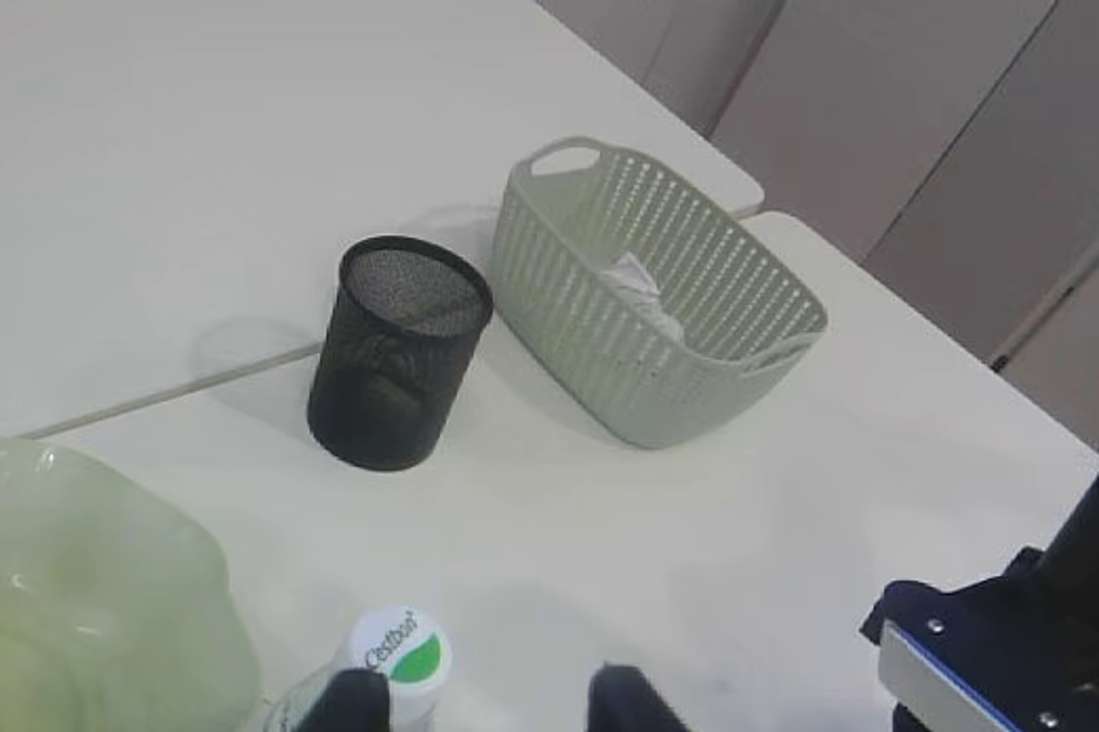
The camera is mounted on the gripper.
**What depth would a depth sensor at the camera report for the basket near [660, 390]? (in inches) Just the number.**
24.7

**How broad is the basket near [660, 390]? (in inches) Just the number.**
8.5

